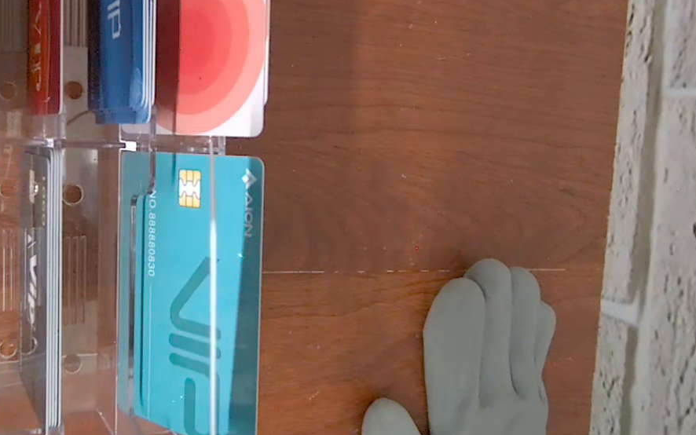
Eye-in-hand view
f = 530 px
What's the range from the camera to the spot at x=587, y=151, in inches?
15.6 inches
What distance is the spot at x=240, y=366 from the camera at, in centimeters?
15.9 centimeters
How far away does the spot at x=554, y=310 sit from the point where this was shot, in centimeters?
39.9 centimeters
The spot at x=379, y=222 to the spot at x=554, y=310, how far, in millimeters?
150 millimeters
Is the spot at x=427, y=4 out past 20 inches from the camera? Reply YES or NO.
NO
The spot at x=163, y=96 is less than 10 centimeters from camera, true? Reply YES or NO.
NO
